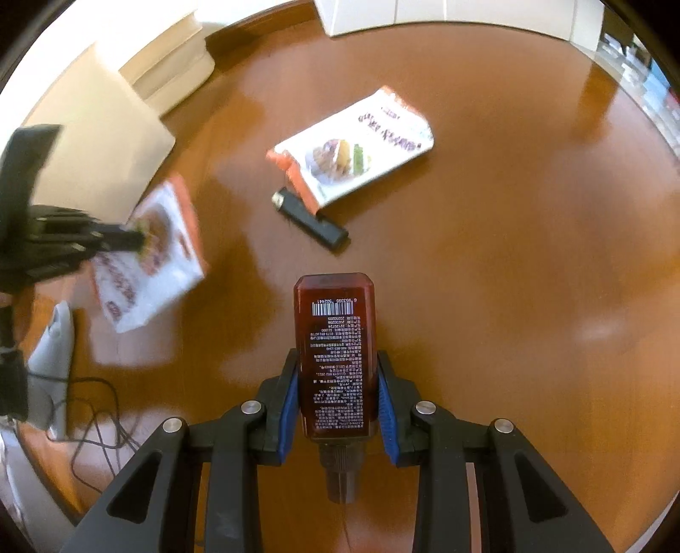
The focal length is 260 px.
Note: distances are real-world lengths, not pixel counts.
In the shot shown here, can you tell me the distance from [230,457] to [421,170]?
233 millimetres

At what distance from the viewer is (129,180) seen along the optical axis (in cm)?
27.1

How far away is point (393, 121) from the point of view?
21.3cm

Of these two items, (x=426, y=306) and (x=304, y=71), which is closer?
(x=426, y=306)

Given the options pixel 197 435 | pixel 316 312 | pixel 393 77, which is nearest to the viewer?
pixel 197 435

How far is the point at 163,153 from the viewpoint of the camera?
12.01 inches

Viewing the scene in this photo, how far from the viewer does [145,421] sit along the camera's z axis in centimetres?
19.9

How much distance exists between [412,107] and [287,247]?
0.673 feet

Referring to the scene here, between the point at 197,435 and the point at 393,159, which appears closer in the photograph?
the point at 197,435

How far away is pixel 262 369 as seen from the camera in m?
0.188

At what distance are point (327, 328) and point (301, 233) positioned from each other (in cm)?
12.9

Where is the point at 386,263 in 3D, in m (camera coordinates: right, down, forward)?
(0.035, -0.020, 0.190)

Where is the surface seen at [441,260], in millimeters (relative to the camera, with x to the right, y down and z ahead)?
(75, -22, 182)

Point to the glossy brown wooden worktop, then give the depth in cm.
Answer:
(489, 255), 17.5 cm

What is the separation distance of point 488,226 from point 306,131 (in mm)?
189

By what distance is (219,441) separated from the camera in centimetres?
6.2

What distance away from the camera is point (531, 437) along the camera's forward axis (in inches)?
5.23

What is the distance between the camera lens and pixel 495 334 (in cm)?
16.0
